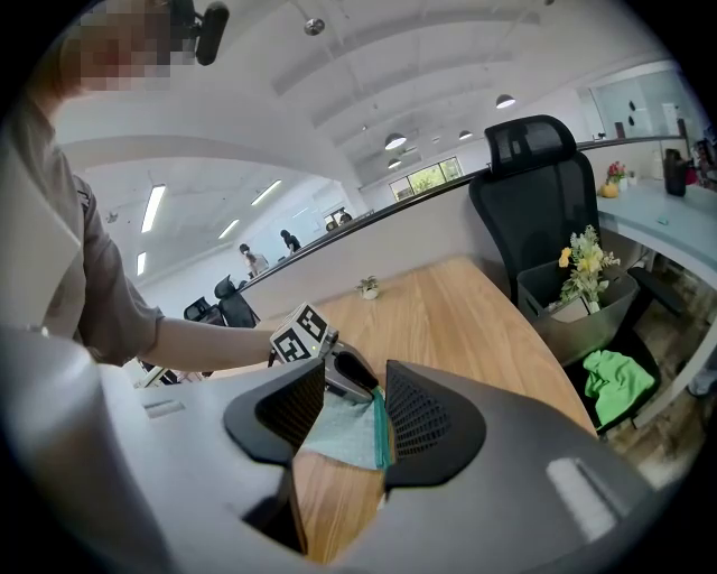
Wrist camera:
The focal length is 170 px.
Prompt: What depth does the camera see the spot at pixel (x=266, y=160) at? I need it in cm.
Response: ~167.4 centimeters.

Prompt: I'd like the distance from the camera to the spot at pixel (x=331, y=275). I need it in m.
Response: ~0.793 meters.

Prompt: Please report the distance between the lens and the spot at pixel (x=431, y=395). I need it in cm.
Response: ~6.2 centimeters.

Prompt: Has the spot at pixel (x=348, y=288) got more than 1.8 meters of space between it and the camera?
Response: Nope.

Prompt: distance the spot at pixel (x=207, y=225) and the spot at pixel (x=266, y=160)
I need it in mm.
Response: ~5035 millimeters.

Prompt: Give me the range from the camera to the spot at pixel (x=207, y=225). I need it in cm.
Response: ~459.8 centimeters.

